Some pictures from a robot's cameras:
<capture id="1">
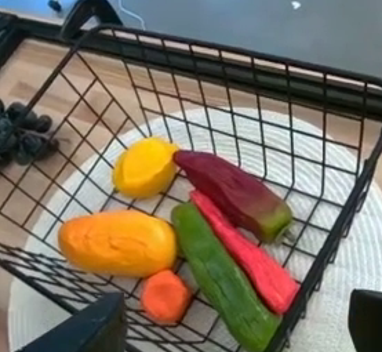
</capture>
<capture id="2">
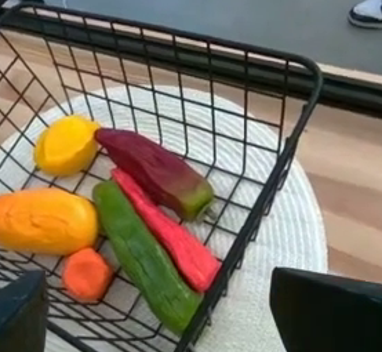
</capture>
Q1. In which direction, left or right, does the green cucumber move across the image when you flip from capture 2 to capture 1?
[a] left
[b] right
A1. b

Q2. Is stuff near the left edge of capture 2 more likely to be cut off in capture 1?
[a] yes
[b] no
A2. b

